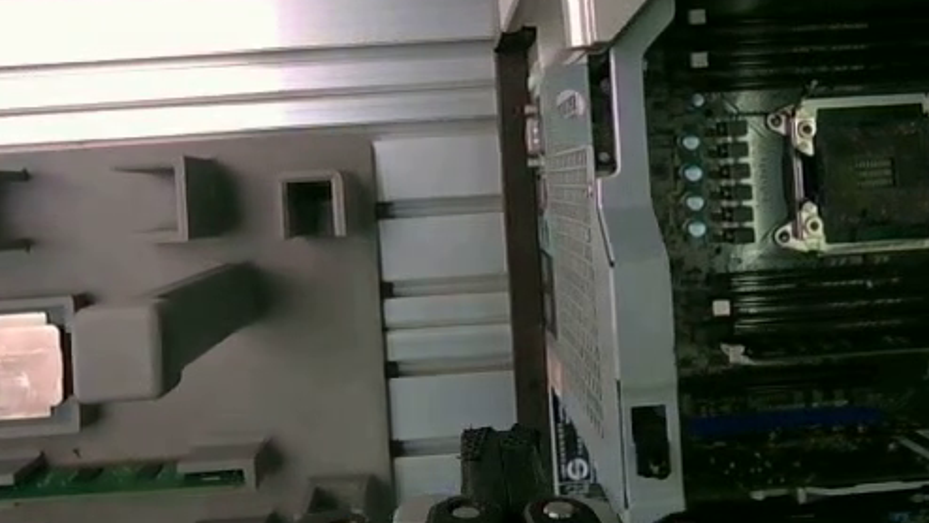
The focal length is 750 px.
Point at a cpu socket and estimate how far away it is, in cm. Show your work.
Location: (869, 181)
Endpoints: (863, 96), (874, 251)
Span in the image = √((874 - 863)² + (251 - 96)²) = 155 px
Real span ≈ 7.6 cm
Distance from the camera = focal length × real span / span in the image = 750 × 7.6 / 155 = 36.8 cm
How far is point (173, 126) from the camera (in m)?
0.37
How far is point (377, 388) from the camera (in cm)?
36.7
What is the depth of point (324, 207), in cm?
36.1
